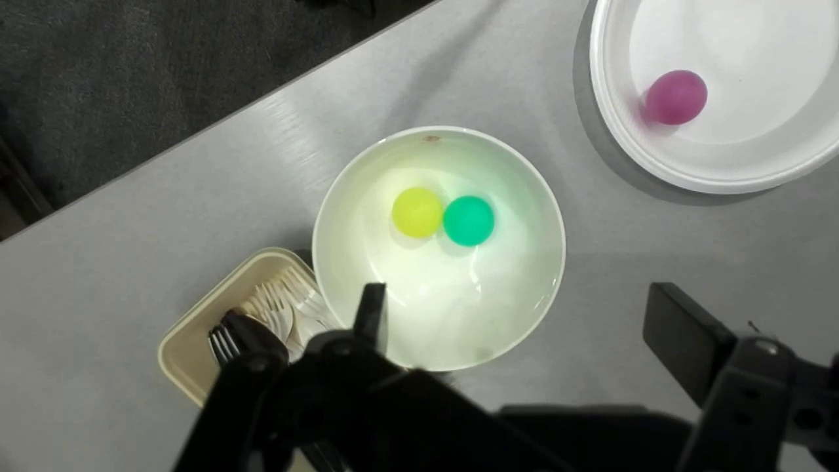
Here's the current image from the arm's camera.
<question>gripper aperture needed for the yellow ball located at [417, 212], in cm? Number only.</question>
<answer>3.9</answer>
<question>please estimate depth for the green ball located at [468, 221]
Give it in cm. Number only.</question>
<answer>36.2</answer>
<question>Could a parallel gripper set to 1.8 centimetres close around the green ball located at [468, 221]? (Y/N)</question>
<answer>N.</answer>
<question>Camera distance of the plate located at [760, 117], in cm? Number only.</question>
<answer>37.8</answer>
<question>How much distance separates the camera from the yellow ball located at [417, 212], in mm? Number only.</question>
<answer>366</answer>
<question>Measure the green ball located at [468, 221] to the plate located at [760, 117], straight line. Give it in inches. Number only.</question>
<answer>9.6</answer>
